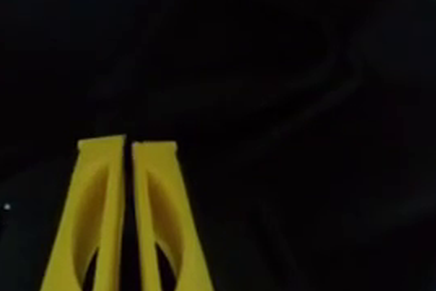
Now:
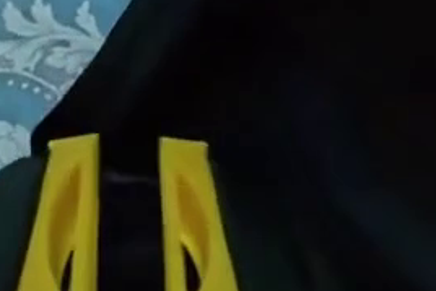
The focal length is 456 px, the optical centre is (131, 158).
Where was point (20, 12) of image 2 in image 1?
out of view
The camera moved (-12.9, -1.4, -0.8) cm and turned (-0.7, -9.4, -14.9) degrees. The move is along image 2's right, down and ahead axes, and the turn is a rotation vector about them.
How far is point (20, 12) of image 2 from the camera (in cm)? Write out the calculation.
In image 1: out of view, so can't triangulate
Estimated depth ≈ 25.0 cm
